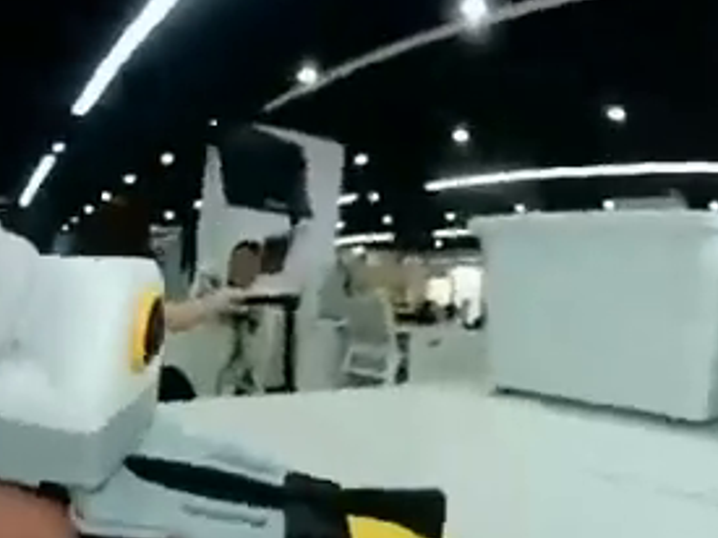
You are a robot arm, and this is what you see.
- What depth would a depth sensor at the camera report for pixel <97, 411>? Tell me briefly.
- From the lens, pixel <97, 411> is about 0.14 metres away.
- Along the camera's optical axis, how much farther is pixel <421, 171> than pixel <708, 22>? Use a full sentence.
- In this image, pixel <421, 171> is behind pixel <708, 22> by roughly 2.23 metres.
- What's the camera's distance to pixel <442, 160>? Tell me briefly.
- Pixel <442, 160> appears at a camera distance of 5.00 metres.
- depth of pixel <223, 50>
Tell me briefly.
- In camera coordinates, pixel <223, 50> has a depth of 3.88 metres.
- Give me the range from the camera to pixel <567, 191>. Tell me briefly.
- Pixel <567, 191> is at a depth of 4.77 metres.
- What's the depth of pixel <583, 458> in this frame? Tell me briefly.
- Pixel <583, 458> appears at a camera distance of 0.44 metres.
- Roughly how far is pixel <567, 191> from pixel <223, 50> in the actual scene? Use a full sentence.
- In the real scene, pixel <567, 191> and pixel <223, 50> are separated by 3.18 metres, point to point.
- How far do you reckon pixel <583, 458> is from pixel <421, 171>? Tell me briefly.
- Straight-line distance, pixel <583, 458> to pixel <421, 171>: 4.76 metres.
